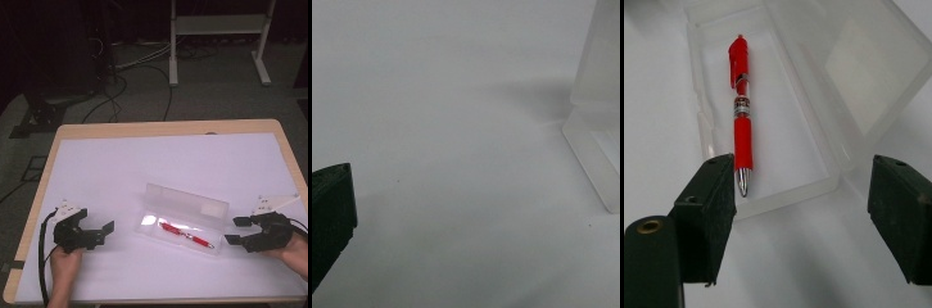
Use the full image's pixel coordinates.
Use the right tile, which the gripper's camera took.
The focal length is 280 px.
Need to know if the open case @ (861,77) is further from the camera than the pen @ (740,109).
no
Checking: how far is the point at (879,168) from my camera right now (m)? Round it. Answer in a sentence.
The estimated depth of the point at (879,168) from the camera is 0.09 metres.
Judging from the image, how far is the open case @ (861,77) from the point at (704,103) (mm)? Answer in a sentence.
A straight line from the open case @ (861,77) to the point at (704,103) would be 128 millimetres long.
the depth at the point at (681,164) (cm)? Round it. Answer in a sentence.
From the lens, the point at (681,164) is about 19 centimetres away.
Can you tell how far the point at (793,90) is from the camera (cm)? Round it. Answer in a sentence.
From the viewpoint of this photo, the point at (793,90) is 21 centimetres away.
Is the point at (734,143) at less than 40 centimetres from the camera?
yes
